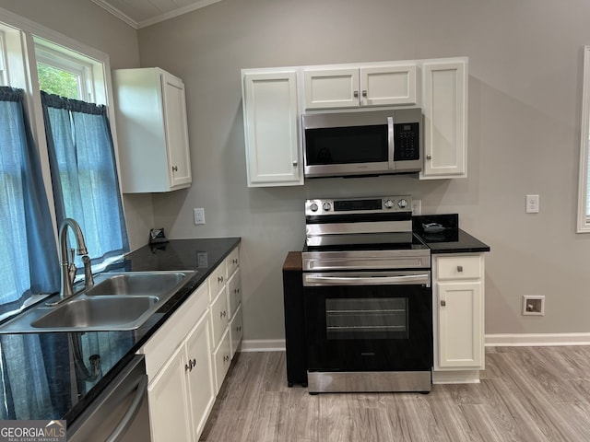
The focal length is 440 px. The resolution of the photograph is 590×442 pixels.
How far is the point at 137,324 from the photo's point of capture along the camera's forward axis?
1.62 m

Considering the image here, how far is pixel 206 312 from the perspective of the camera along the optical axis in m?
2.38

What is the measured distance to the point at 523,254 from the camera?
326cm

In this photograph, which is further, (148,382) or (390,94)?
(390,94)

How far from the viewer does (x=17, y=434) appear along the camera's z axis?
1047mm

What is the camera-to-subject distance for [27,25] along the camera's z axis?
6.49ft

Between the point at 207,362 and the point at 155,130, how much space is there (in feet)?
4.82

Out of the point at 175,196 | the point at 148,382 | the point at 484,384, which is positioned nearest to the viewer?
the point at 148,382

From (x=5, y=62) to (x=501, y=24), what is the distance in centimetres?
301

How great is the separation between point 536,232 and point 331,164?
64.8 inches

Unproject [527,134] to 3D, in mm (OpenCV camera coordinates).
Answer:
(1659, -614, 3145)

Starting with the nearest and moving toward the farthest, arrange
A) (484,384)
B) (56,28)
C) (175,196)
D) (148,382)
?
(148,382) → (56,28) → (484,384) → (175,196)

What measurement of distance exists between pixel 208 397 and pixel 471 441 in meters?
1.39

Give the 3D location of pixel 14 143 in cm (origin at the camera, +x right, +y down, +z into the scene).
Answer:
(-120, -33, 189)

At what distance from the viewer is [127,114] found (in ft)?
9.24

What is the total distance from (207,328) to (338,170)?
125 cm

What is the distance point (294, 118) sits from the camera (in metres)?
2.91

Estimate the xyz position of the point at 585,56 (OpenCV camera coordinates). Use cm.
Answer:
(200, -113, 303)

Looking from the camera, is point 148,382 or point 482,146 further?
point 482,146

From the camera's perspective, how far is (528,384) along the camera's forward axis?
2.77m

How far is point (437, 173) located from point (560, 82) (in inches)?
45.0

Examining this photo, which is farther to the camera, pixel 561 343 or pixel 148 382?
pixel 561 343

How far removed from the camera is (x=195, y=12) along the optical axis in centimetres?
318
